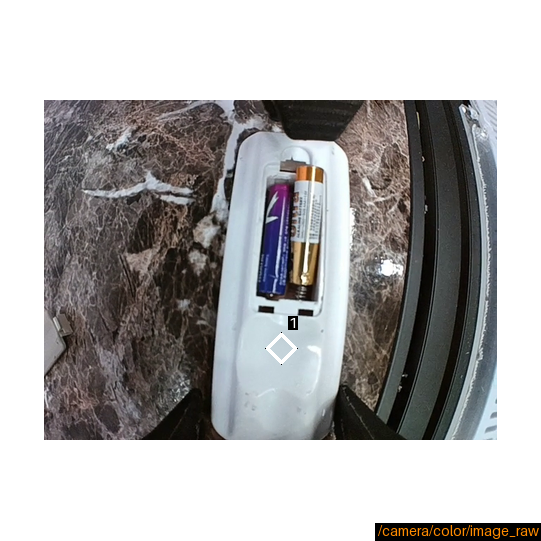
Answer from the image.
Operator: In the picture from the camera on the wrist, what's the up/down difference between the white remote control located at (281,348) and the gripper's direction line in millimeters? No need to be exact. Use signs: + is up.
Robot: 31
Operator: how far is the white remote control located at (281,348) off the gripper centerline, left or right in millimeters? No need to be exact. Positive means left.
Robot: -3
